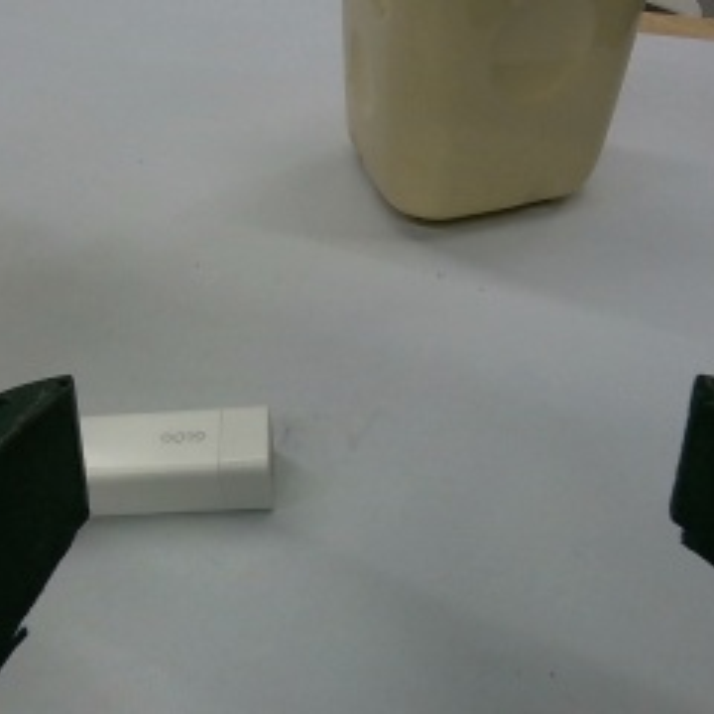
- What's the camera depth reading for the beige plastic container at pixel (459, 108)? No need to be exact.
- 198 mm
